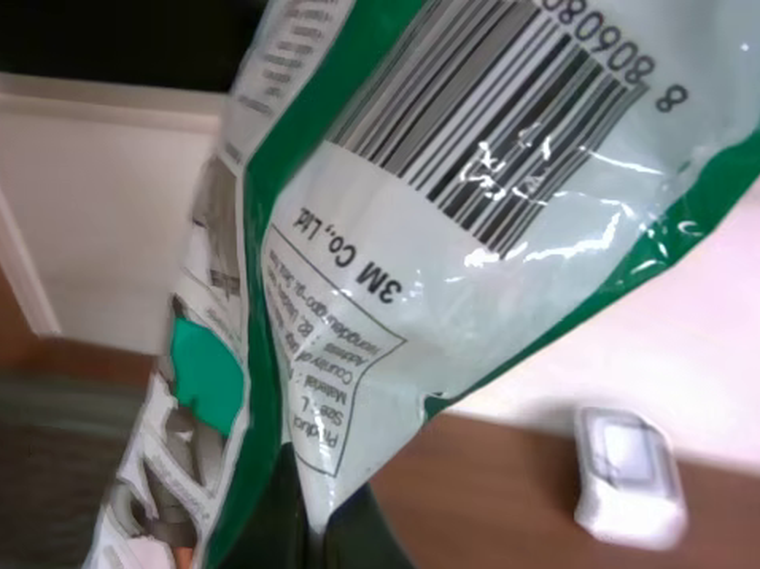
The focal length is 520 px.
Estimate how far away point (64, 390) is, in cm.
37.5
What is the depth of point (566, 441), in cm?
69.1
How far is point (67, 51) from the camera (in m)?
0.609
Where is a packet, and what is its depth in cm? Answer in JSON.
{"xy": [487, 153], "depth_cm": 7.6}
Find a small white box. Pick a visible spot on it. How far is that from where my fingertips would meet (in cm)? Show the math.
Where the fingertips would meet: at (316, 470), depth ~ 9.5 cm
Small white box: at (632, 507), depth ~ 55.5 cm
Forward = object depth - fingertip depth = 55.5 - 9.5 = 46.0 cm
Right of the fingertips ~ 33.8 cm
Down from the fingertips ~ 20.6 cm
Distance = sqrt(forward**2 + right**2 + down**2) = sqrt(46.0**2 + 33.8**2 + 20.6**2) = 60.7 cm
